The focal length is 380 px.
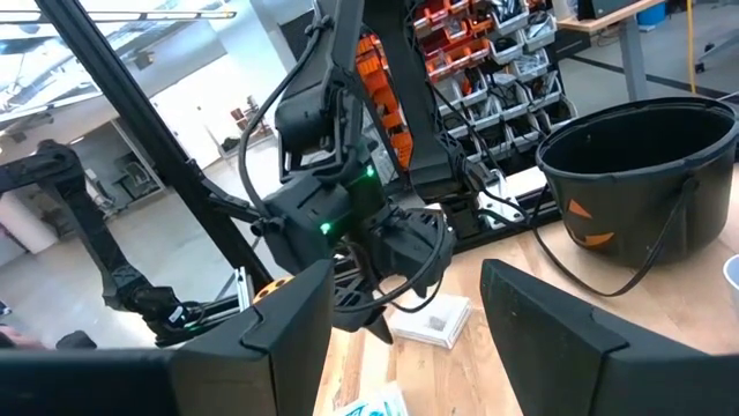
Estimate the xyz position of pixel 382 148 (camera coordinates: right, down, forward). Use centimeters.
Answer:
(8.6, -44.3, 268.6)

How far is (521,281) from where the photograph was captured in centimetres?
8.7

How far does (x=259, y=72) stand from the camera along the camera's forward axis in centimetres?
462.8

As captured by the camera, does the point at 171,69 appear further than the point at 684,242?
Yes

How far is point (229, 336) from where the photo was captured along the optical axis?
61mm

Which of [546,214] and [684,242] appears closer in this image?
[684,242]

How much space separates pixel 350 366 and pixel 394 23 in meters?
0.441

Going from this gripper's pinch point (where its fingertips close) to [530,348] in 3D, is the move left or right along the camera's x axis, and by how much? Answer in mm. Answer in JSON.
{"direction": "right", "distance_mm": 23}

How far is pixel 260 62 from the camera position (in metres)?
4.610

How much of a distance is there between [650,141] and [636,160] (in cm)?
2.6

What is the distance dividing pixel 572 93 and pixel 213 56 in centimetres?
388.8

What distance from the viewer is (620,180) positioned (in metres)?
0.337

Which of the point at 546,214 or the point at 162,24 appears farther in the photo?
the point at 162,24

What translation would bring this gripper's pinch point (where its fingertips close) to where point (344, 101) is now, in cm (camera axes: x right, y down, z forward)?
(-3.3, -11.4, 21.8)

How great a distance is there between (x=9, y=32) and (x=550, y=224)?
4385 mm

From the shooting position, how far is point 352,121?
0.324 m

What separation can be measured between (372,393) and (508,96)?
1.980 m

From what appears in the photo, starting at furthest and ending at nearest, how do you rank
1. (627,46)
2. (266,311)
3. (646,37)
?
(646,37)
(627,46)
(266,311)

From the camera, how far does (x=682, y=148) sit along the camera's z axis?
0.409 m

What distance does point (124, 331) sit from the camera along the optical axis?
266.0 centimetres

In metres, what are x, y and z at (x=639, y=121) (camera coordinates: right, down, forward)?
(0.323, -0.106, 0.444)

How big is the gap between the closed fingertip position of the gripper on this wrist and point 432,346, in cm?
37.2

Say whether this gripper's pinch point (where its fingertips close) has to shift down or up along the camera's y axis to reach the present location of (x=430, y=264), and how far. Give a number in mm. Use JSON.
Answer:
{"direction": "down", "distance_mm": 30}

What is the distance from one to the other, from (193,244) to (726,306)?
3901 millimetres

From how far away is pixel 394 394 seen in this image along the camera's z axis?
1.276 ft

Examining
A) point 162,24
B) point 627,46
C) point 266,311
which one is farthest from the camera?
point 162,24

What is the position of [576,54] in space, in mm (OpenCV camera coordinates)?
(2095, -1577, 3752)
